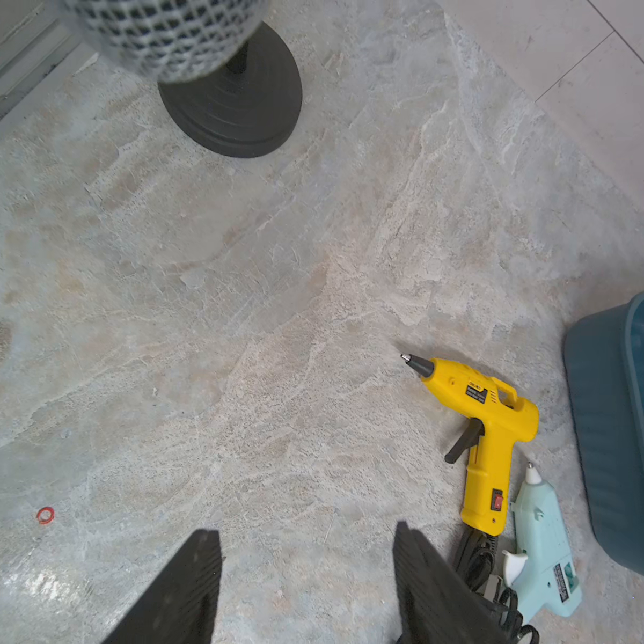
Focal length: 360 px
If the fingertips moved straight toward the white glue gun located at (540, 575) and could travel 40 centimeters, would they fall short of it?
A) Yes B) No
B
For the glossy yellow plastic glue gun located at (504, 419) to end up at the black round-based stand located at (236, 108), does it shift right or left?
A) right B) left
B
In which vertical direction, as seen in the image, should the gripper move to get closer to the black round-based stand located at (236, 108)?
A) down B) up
B
